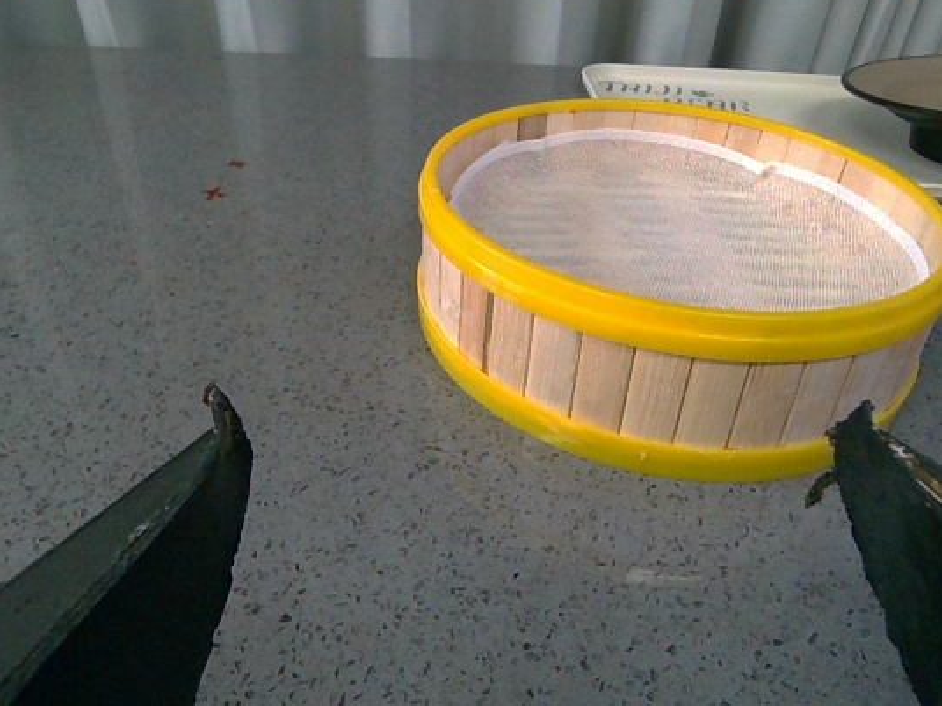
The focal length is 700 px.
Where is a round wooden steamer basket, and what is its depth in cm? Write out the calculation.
Pixel: (633, 381)
Endpoints: (421, 253), (929, 329)
Span in pixels = √((929 - 421)² + (329 - 253)²) = 514 px
Physical span ≈ 17.9 cm
Distance from the camera = focal length · physical span / span in pixels = 700 · 17.9 / 514 = 24.4 cm
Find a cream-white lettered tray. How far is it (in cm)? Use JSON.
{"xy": [812, 100], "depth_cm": 66.1}
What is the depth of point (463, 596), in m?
0.20
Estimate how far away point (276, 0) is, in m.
0.69
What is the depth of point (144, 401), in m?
0.26
